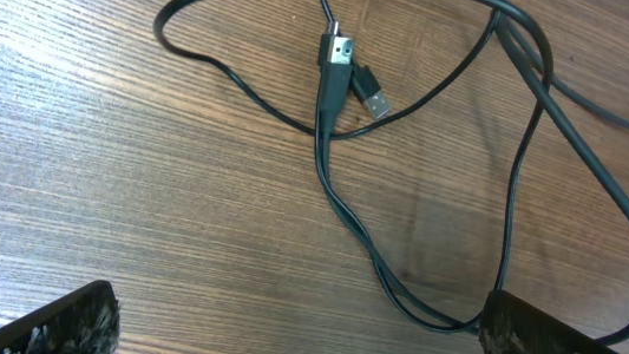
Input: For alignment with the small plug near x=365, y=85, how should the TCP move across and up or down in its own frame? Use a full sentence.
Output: The gripper should go 0.034 meters to the right and 0.022 meters up.
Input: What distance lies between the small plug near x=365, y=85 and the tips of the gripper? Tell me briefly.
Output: 0.145 meters, roughly.
